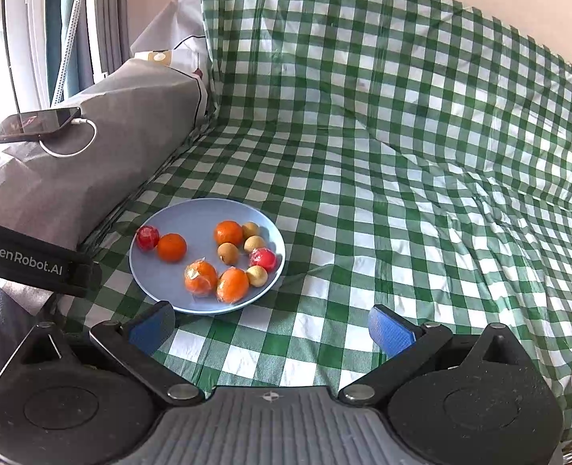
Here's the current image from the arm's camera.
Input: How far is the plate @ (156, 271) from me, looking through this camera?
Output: Around 33.7 cm
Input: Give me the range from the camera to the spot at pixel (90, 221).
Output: Around 34.1 cm
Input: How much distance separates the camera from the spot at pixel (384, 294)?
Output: Around 36.8 cm
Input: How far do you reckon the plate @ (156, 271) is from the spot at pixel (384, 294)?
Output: Around 28.9 cm
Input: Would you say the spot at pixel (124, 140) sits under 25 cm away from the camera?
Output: Nope
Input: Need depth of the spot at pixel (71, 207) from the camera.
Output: Around 29.0 cm
